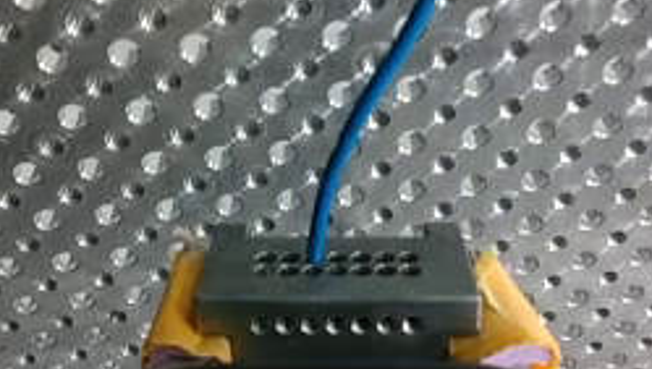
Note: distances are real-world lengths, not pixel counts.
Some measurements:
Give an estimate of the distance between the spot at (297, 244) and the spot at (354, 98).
11.4 cm
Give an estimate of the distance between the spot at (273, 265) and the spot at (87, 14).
12.2 cm
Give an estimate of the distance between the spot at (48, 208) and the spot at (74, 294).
4.4 cm
